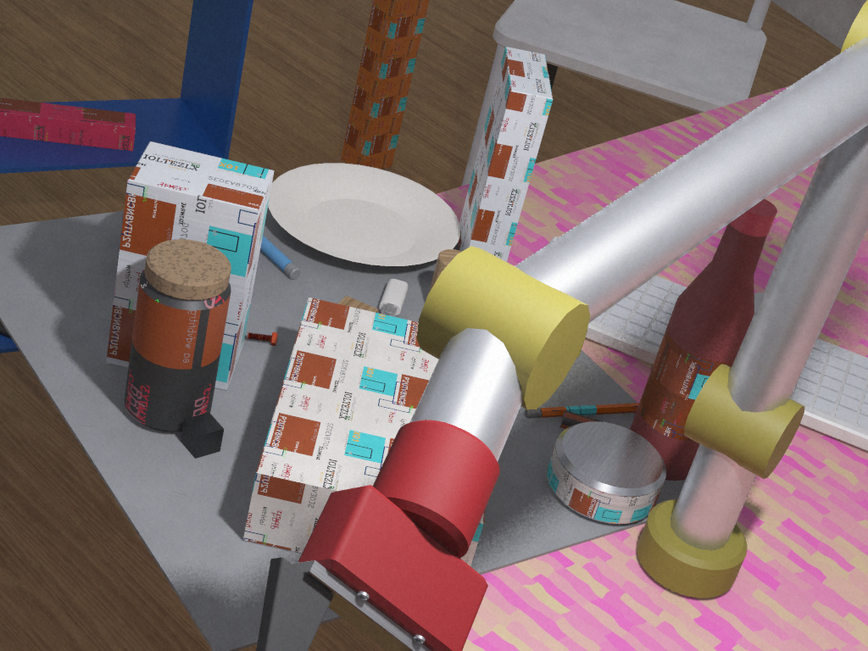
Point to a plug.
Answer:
(393,297)

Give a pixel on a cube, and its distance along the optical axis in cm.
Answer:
(202,435), 106.2 cm

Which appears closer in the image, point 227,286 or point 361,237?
point 227,286

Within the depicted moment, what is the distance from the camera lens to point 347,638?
1939mm

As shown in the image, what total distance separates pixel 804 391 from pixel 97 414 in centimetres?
59.3

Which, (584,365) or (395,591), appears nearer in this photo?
(395,591)

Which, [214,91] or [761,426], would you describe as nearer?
[761,426]

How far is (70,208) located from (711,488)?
1840mm

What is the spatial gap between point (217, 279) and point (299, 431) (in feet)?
0.39

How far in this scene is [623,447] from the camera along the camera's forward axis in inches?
44.64

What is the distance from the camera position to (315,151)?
3.02m

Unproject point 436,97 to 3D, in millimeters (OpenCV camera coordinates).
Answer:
(5, -504, 3350)

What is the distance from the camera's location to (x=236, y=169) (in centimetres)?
109.8

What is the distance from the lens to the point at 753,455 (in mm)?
996

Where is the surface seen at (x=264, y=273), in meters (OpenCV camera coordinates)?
(-0.145, -0.044, 1.291)

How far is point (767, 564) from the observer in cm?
111.6

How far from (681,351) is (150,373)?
385 mm

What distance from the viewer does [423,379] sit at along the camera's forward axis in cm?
110.6

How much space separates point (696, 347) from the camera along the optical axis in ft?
3.63
